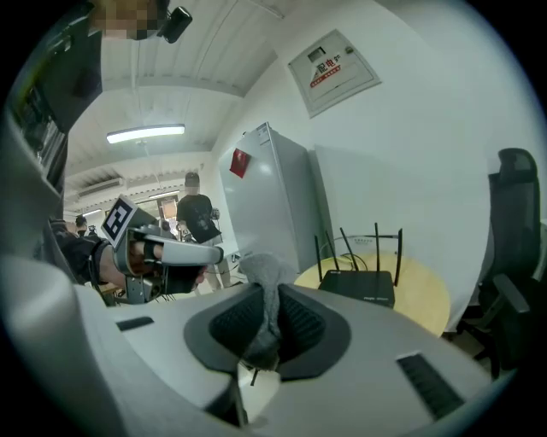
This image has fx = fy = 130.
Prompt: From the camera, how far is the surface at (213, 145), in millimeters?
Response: The surface at (213, 145) sits about 2752 millimeters away.

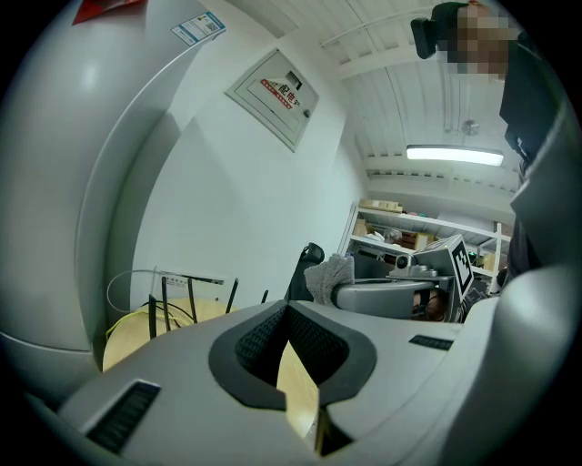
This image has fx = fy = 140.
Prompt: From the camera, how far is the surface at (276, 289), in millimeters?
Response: The surface at (276, 289) sits about 907 millimeters away.

